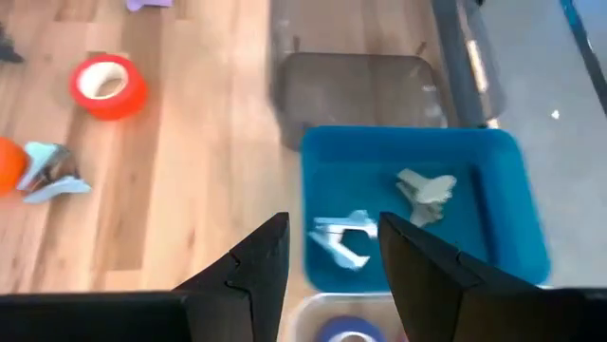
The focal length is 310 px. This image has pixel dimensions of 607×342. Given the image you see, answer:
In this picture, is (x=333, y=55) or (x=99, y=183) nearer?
(x=99, y=183)

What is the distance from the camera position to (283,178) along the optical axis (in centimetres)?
30.3

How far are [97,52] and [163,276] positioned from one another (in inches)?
10.14

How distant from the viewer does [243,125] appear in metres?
0.319

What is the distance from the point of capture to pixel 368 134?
0.256m

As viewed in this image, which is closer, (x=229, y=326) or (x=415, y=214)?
(x=229, y=326)

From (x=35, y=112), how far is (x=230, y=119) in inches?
7.69

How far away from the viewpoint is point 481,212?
299 mm

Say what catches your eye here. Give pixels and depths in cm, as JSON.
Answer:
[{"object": "blue bin", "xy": [513, 190], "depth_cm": 26.2}]

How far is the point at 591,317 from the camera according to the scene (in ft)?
0.116

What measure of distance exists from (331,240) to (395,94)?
0.185m

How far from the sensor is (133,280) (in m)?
0.262

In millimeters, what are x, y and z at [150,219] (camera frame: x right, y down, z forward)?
(-147, 45, 280)

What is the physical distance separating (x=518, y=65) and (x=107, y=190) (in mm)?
1420

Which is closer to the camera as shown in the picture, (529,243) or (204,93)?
(529,243)

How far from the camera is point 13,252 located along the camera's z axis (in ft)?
0.857

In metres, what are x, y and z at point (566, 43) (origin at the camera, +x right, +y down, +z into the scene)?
(1.055, -0.526, 1.241)

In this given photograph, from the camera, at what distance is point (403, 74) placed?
356 millimetres
